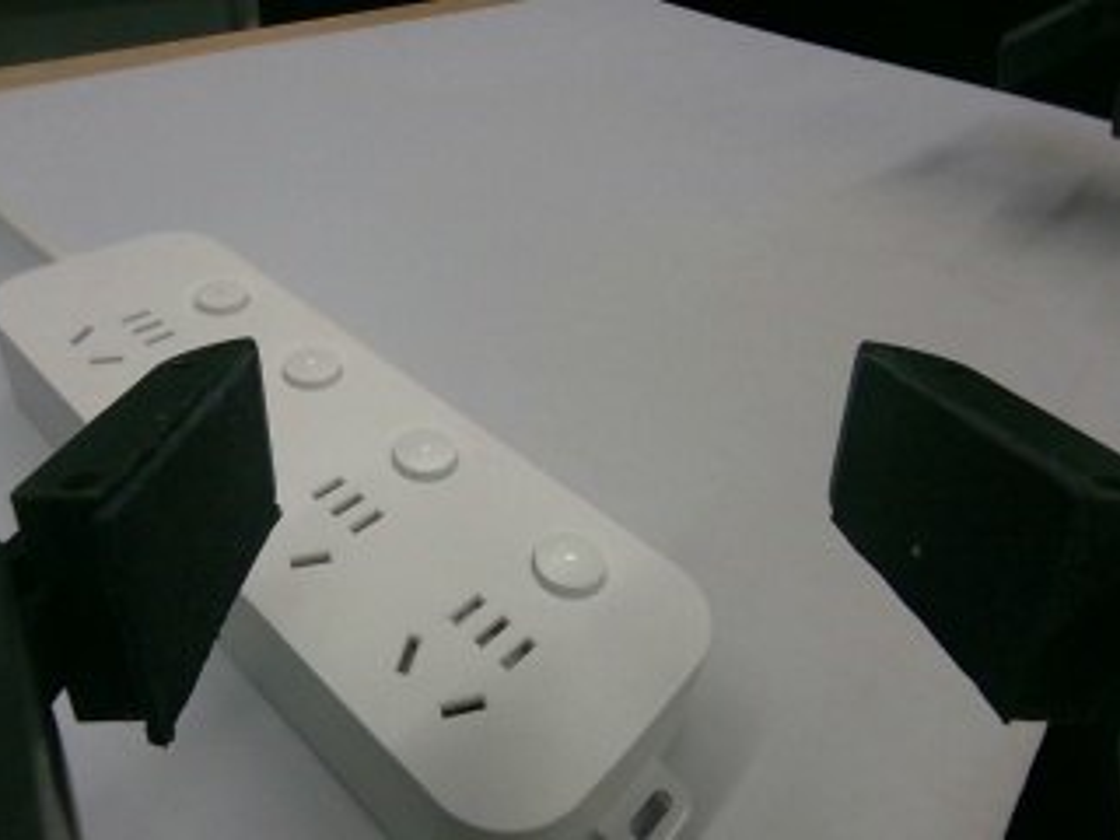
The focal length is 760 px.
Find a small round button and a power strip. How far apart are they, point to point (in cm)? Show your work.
Small round button: at (568, 568), depth ~ 15.1 cm
Power strip: at (467, 635), depth ~ 13.9 cm
Offset in the image plane ~ 2.2 cm
Depth offset = 15.1 - 13.9 = 1.2 cm
Distance = sqrt(offset in the image plane**2 + depth offset**2) = sqrt(2.2**2 + 1.2**2) = 2.5 cm
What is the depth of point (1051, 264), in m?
0.351
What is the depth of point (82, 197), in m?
0.322
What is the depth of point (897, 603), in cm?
19.1
